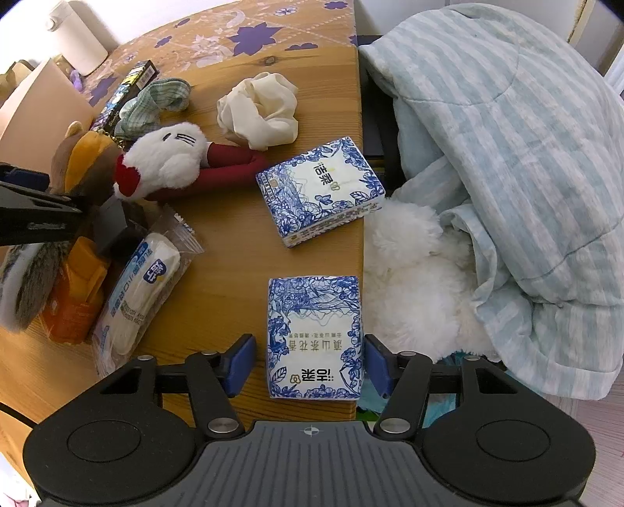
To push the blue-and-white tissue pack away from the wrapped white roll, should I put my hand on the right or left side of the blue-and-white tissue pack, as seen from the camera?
left
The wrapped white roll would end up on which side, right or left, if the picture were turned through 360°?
left
